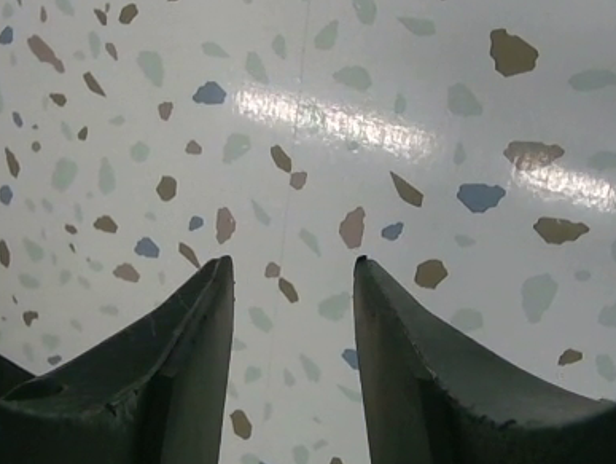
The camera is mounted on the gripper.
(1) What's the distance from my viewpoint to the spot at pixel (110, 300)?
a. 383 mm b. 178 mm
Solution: a.
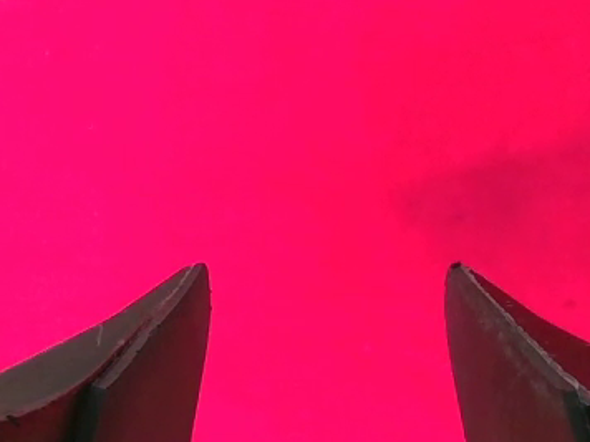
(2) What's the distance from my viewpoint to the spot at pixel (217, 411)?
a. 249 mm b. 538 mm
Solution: a.
